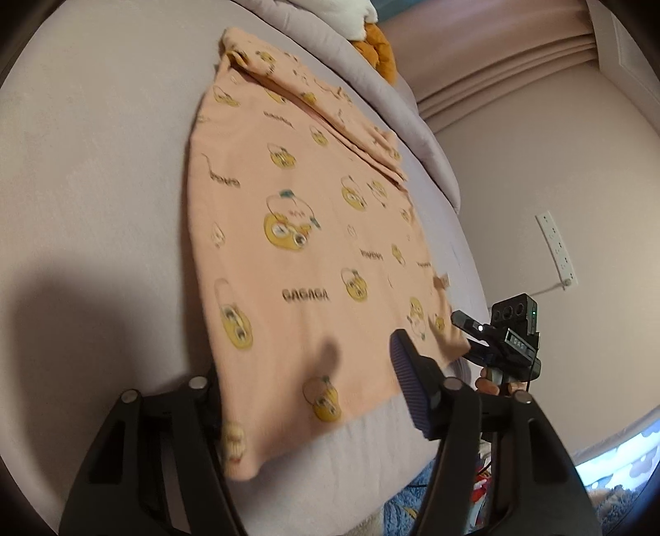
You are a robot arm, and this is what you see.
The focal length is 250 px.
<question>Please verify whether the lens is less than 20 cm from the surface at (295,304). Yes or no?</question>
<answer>Yes.</answer>
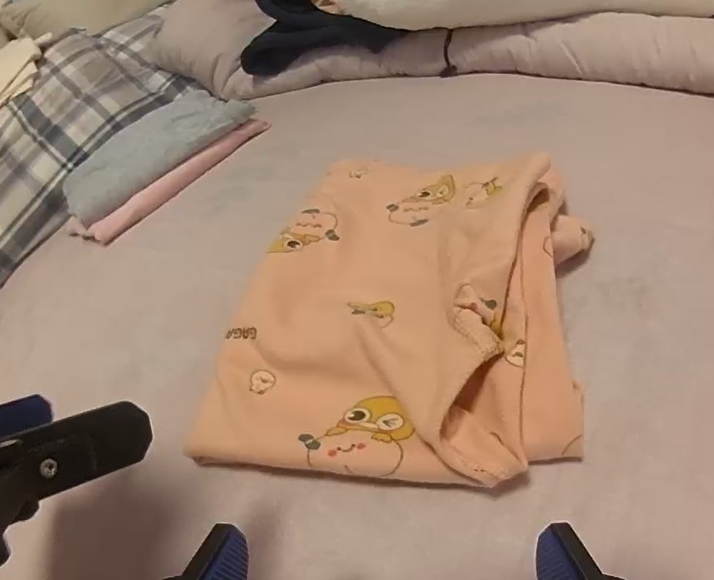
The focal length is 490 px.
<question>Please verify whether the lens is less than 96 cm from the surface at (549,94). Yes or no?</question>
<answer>Yes.</answer>
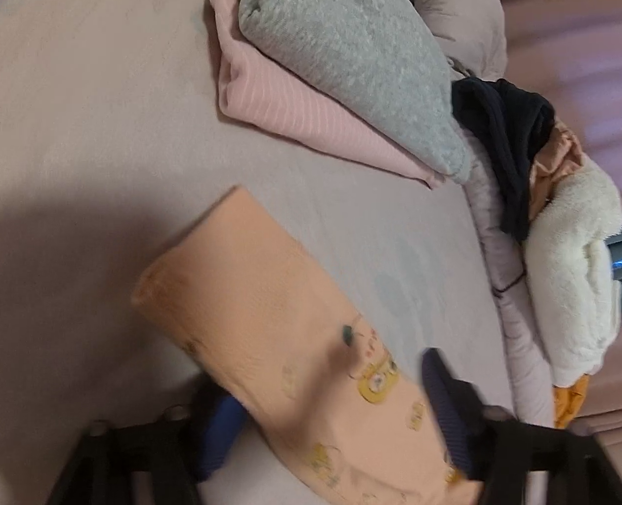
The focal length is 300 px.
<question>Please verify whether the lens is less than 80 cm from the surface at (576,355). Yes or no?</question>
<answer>Yes.</answer>
